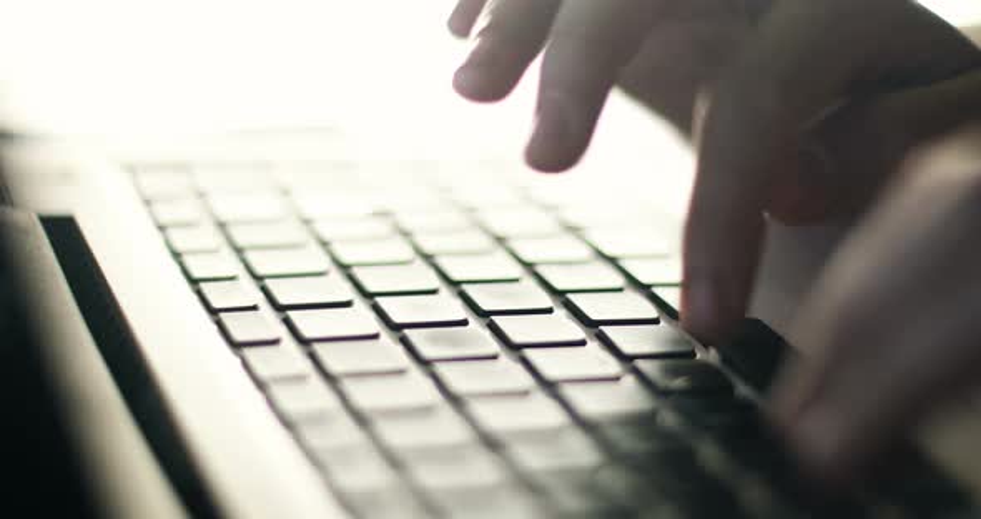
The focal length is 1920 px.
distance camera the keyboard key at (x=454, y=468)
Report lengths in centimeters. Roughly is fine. Its depth is about 28 cm.
